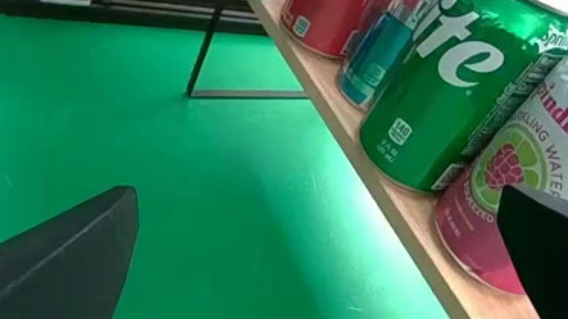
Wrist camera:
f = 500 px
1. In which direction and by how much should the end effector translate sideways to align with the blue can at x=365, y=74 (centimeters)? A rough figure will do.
right 4 centimetres
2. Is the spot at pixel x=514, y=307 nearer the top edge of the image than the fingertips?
no
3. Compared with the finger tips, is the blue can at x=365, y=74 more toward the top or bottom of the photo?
top
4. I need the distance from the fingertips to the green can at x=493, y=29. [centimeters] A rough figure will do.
15 centimetres
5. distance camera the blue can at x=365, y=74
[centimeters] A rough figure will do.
31 centimetres
